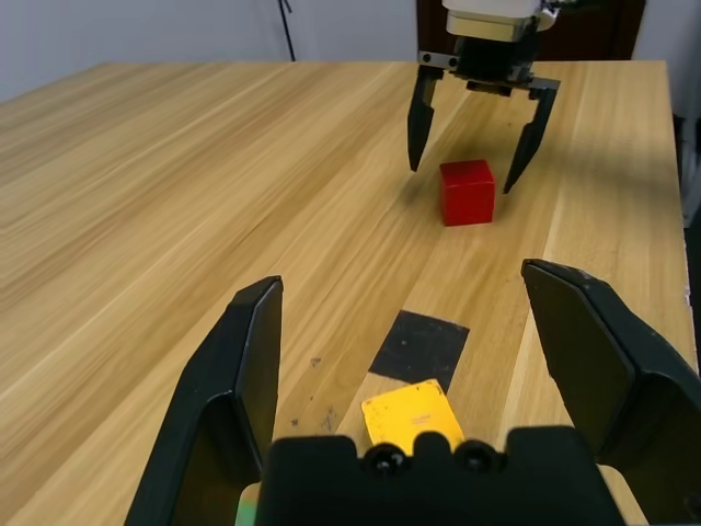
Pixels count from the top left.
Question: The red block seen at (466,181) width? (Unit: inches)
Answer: Best guess: 1.6 inches.

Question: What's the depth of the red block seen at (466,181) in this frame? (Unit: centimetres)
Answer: It's roughly 34.6 centimetres from the lens.

